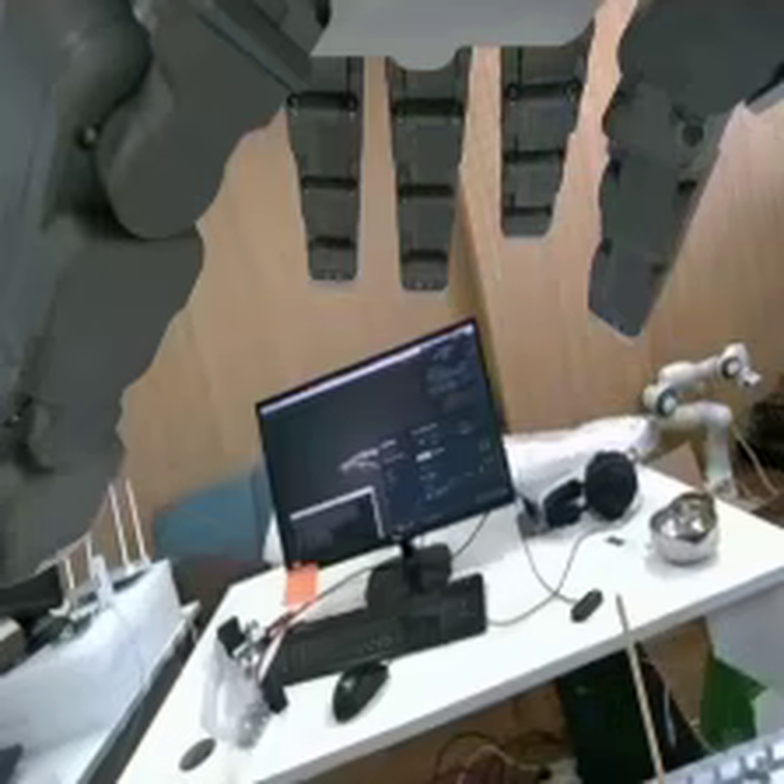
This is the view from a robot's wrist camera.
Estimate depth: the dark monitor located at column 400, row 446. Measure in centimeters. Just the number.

109

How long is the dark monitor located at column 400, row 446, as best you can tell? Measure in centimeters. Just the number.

53

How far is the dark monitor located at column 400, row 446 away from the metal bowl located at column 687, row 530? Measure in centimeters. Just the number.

57

